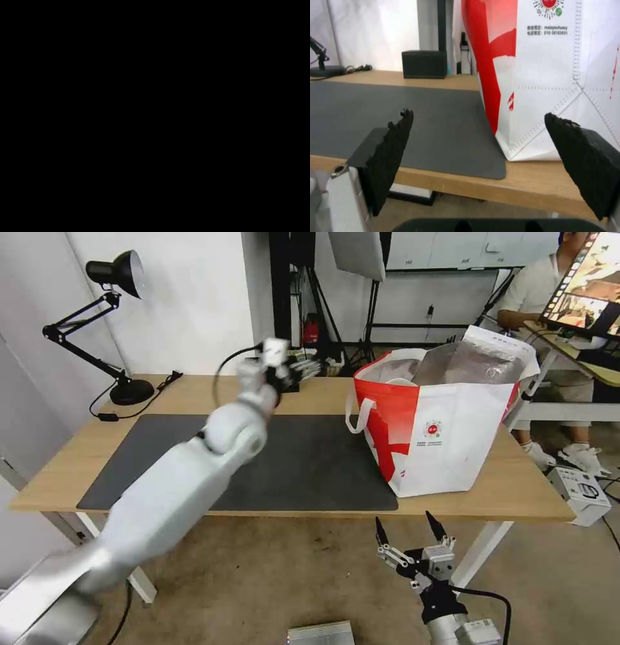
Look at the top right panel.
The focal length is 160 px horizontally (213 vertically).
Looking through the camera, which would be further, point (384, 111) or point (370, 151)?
point (384, 111)

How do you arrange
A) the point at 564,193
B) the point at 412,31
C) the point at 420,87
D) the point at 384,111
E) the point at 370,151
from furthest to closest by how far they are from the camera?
the point at 412,31
the point at 420,87
the point at 384,111
the point at 564,193
the point at 370,151

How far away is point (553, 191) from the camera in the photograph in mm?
205

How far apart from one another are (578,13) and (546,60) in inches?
2.35

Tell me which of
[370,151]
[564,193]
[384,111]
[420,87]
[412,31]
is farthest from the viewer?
[412,31]

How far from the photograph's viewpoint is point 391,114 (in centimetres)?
41.1

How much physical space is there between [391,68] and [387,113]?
61.7cm

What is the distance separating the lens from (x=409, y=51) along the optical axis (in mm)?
764

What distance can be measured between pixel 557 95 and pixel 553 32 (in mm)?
68

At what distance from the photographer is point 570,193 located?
0.666 feet

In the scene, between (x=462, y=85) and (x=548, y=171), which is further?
(x=462, y=85)

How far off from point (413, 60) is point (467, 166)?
62.1 centimetres

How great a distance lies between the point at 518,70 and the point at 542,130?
0.081 meters

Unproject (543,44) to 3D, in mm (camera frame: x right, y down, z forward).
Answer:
(111, -76, 223)

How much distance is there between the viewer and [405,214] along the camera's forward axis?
1184 millimetres

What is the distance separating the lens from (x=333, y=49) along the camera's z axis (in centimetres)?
94.1

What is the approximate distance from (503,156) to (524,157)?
0.034 m

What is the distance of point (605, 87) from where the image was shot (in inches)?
9.15

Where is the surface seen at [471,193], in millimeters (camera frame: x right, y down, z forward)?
(9, 85, 228)

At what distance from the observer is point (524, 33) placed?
22.4 cm

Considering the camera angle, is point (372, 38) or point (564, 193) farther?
point (372, 38)

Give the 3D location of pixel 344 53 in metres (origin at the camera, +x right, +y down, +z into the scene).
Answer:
(-0.757, -0.287, 0.979)

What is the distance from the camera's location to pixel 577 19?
21.5 cm
